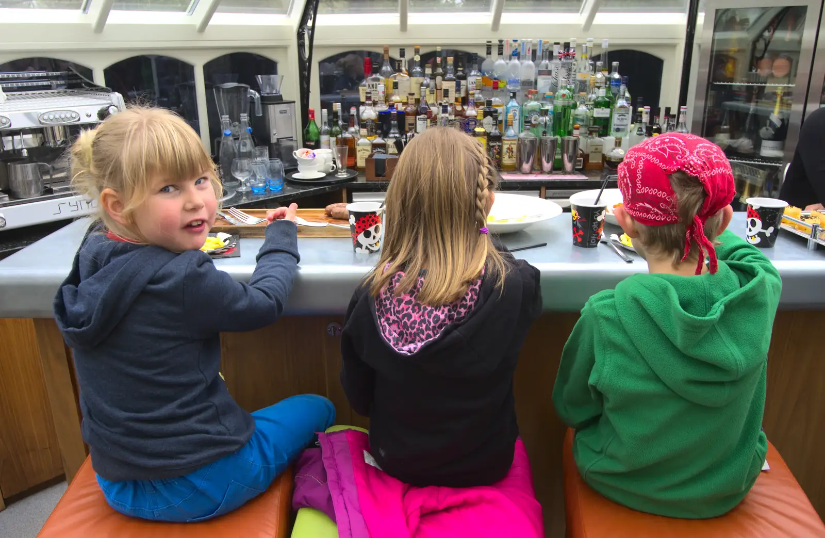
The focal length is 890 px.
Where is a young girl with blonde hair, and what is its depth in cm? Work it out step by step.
Location: (170, 328)
Endpoints: (134, 111), (203, 517)
Apparent span = sqrt((203 - 134)**2 + (517 - 111)**2) = 412 px
Physical span ~ 62.8 cm
Depth = focal length * physical span / apparent span = 890 * 62.8 / 412 = 135.7 cm
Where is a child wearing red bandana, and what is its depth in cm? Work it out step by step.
Location: (675, 344)
Endpoints: (662, 512), (688, 136)
Apparent span = sqrt((688 - 662)**2 + (512 - 136)**2) = 377 px
Physical span ~ 56.4 cm
Depth = focal length * physical span / apparent span = 890 * 56.4 / 377 = 133.1 cm
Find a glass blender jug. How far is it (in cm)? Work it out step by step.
Location: (235, 102)
Endpoints: (226, 83), (239, 133)
Apparent span = sqrt((239 - 226)**2 + (133 - 83)**2) = 52 px
Physical span ~ 17.2 cm
Depth = focal length * physical span / apparent span = 890 * 17.2 / 52 = 294.4 cm
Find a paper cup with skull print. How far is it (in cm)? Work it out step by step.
Location: (588, 218)
Endpoints: (587, 247), (588, 191)
Apparent span = sqrt((588 - 587)**2 + (247 - 191)**2) = 56 px
Physical span ~ 10.0 cm
Depth = focal length * physical span / apparent span = 890 * 10.0 / 56 = 158.9 cm
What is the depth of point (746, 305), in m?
1.29
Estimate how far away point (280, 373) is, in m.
1.70
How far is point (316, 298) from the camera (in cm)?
150.1
